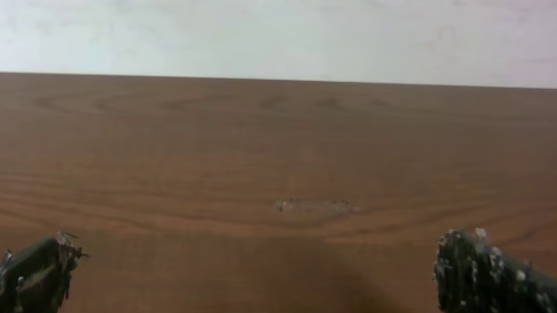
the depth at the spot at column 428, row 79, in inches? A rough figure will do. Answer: Depth: 24 inches.
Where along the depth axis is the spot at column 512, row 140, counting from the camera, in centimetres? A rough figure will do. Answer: 49 centimetres, roughly.
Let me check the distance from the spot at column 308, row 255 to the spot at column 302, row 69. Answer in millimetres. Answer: I'd say 363 millimetres.
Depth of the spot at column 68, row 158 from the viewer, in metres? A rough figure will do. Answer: Somewhere near 0.40 metres.
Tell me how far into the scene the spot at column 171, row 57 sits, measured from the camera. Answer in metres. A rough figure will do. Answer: 0.58 metres.
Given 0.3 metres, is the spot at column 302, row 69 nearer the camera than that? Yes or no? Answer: no
